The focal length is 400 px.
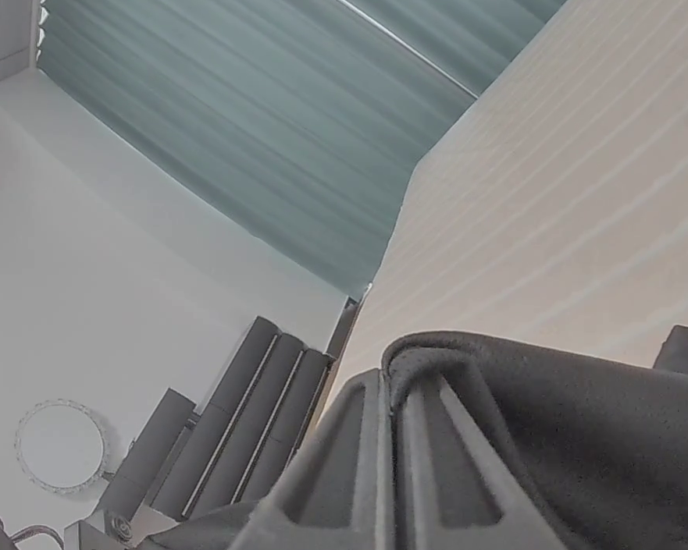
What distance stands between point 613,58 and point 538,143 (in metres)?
0.211

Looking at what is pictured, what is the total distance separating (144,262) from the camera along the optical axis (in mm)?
2427

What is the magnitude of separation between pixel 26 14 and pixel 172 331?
2.242 meters

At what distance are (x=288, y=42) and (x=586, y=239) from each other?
165.4 cm

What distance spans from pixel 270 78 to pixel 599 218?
5.774 feet

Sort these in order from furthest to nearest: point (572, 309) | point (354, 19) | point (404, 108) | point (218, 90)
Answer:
point (218, 90) → point (404, 108) → point (354, 19) → point (572, 309)

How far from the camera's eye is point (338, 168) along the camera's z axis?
2067 millimetres

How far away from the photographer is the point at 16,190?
2216 millimetres

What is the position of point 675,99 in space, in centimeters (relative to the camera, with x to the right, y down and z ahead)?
(41.4, -19.4, 36.9)

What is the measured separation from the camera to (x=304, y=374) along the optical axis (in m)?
2.443

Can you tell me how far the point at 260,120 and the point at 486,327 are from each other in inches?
71.18

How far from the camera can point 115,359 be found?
7.351 ft

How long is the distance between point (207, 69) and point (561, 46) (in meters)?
1.743

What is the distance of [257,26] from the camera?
1.611m

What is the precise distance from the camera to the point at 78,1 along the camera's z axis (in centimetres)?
180.2

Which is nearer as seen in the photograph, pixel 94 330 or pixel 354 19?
pixel 354 19

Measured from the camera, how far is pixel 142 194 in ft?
7.976

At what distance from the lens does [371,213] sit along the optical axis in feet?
7.303

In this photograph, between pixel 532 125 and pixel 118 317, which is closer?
pixel 532 125

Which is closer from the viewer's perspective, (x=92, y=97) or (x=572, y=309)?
(x=572, y=309)

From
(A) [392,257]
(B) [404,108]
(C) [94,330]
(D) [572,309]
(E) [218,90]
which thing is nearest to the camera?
(D) [572,309]

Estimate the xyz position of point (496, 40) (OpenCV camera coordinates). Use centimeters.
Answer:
(60.5, -90.4, 133.9)

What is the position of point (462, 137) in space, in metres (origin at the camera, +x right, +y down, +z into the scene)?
(0.374, -0.421, 1.181)
